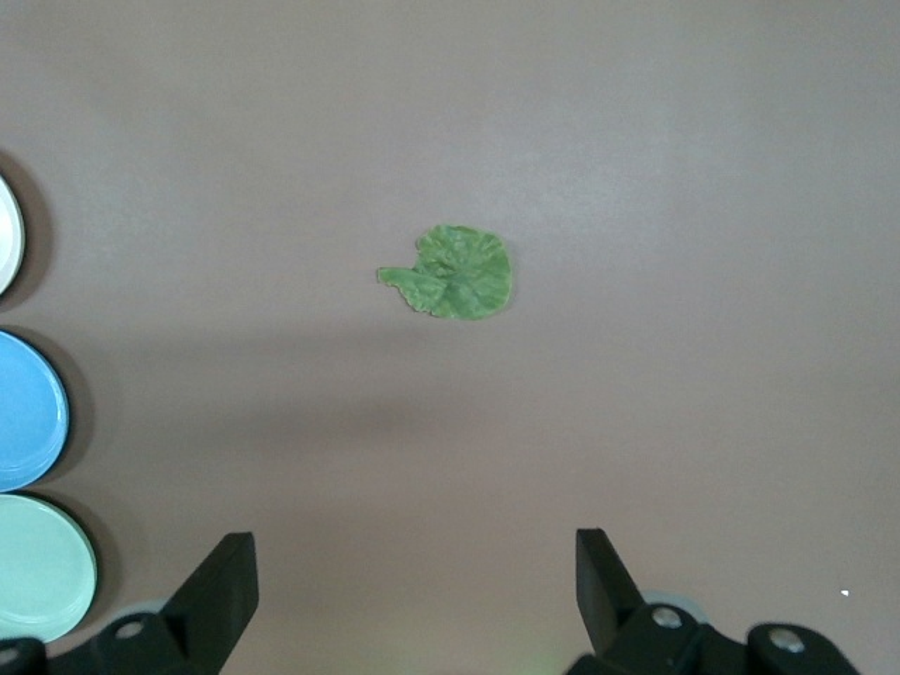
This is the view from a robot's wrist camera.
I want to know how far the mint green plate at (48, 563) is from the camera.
Roughly 66.2 centimetres from the viewpoint.
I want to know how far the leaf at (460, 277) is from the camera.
Roughly 60.2 centimetres from the viewpoint.
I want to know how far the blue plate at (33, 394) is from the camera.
Roughly 63.3 centimetres from the viewpoint.
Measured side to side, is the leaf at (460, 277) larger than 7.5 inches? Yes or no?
no
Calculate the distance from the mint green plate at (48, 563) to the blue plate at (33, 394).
Straight line: 21.2 centimetres.
